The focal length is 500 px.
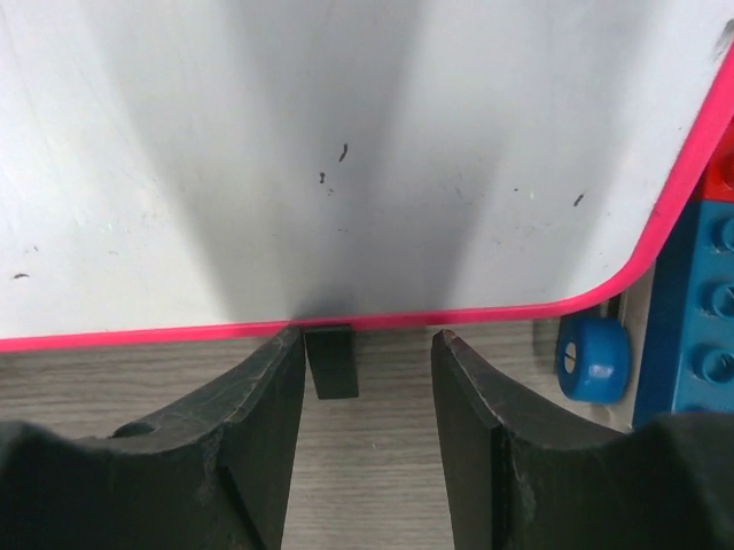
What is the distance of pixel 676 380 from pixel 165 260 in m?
0.131

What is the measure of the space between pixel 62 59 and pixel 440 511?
6.63 inches

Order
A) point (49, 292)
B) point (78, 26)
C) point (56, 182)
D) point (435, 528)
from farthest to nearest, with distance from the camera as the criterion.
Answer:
point (435, 528) > point (49, 292) > point (56, 182) > point (78, 26)

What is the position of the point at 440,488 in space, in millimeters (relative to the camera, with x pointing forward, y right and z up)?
(172, 26, -75)

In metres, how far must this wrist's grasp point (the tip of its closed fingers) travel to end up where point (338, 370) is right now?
0.015

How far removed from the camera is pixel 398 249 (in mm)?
120

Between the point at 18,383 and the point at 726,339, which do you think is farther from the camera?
the point at 18,383

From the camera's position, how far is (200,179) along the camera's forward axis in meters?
0.107

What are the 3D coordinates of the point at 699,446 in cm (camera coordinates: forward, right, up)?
(3.3, 2.3, -1.2)

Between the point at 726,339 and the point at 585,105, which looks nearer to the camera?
the point at 585,105

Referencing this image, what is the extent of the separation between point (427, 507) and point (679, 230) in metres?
0.120

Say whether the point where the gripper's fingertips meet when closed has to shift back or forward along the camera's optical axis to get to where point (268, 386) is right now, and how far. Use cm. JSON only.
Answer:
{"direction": "back", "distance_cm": 4.7}

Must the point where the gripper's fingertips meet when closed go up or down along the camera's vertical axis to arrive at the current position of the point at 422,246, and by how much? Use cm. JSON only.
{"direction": "up", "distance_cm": 2.7}

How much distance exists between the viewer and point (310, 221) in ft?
0.376

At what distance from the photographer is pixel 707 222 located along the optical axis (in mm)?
119

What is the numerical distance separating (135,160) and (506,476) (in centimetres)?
9.2

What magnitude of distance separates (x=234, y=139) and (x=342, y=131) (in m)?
0.022

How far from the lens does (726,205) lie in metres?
0.118

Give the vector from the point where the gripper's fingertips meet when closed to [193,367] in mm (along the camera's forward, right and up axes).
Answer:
(28, -62, -13)

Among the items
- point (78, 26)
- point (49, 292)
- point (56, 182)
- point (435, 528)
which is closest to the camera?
point (78, 26)

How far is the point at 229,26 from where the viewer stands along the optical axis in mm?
84

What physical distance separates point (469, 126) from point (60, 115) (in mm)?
79

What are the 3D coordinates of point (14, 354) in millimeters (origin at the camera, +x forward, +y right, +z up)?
(182, -129, -29)

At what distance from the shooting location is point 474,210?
0.111 metres

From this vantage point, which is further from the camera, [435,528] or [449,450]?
[435,528]

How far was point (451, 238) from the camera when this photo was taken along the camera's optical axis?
117 mm

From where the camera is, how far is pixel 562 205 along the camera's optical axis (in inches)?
4.28
